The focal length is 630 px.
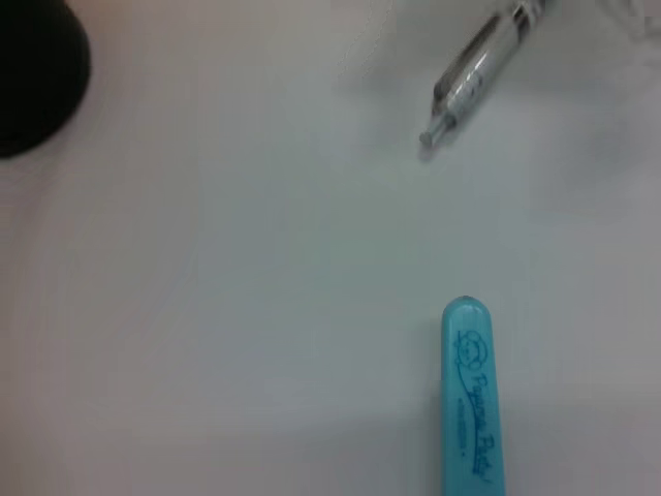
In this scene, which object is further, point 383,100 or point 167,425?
point 383,100

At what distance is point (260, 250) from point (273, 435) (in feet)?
0.22

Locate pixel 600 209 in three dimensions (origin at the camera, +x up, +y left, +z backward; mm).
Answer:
(15, -101, -232)

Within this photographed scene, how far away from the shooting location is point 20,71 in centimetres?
22.9

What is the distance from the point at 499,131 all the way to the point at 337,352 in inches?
4.13

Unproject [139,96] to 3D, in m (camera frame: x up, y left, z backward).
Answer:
(0.063, 0.075, -0.259)

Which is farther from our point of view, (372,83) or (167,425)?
(372,83)

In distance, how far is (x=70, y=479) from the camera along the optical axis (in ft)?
0.73

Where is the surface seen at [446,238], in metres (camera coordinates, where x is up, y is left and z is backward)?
(0.005, -0.046, -0.234)

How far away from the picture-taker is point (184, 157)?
252 millimetres

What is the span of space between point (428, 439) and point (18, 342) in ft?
0.50

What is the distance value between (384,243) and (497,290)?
0.144 feet

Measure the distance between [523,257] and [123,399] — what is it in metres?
0.15

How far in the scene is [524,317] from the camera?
0.737 ft

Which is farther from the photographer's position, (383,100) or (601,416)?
(383,100)

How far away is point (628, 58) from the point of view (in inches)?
9.69

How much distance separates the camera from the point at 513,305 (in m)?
0.23

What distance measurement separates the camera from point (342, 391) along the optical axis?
0.732ft

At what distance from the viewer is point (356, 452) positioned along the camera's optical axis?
218mm

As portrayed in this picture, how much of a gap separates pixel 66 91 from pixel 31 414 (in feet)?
0.41

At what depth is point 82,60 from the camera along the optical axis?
25.9cm
